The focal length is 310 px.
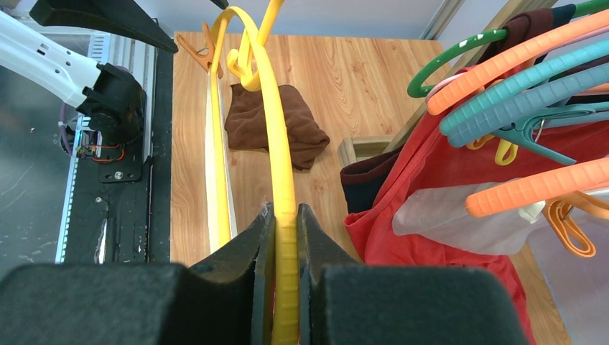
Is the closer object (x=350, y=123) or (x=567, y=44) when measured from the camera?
(x=567, y=44)

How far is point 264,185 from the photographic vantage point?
1.938 ft

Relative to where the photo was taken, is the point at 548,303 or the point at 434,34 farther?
the point at 434,34

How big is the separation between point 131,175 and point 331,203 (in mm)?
368

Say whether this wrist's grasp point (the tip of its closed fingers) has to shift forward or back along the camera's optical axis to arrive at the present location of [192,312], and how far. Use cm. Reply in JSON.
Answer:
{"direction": "back", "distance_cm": 10.6}

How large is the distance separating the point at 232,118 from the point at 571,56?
1.726ft

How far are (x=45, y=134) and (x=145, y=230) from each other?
0.853 ft

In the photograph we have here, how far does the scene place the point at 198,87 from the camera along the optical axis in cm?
65.8

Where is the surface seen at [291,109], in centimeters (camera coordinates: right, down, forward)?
(-1.9, -12.0, 61.1)

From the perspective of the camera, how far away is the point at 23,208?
0.493 metres

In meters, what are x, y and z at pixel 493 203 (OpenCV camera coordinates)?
(0.118, 0.020, 0.189)

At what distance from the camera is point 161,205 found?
1.789 ft

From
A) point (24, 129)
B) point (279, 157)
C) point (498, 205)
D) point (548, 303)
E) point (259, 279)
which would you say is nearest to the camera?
point (259, 279)

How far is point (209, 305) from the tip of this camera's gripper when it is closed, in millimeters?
102

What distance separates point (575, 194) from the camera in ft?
0.603

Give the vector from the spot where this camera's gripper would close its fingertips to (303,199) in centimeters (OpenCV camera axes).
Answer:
(0.9, 3.6, 44.4)

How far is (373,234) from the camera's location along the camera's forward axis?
1.360ft

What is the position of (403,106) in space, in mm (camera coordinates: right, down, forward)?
(246, -153, 741)

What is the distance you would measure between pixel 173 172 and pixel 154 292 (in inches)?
22.81

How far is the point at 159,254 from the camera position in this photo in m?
0.512

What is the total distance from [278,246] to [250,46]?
13.1cm

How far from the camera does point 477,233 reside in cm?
34.6

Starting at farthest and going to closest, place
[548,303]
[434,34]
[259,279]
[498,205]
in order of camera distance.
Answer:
[434,34] → [548,303] → [498,205] → [259,279]

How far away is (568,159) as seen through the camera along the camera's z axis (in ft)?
0.602

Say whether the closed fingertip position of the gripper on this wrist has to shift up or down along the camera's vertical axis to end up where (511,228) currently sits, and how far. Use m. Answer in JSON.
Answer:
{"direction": "down", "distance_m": 0.046}

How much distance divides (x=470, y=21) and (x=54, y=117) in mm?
935

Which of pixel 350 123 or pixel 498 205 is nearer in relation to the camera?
pixel 498 205
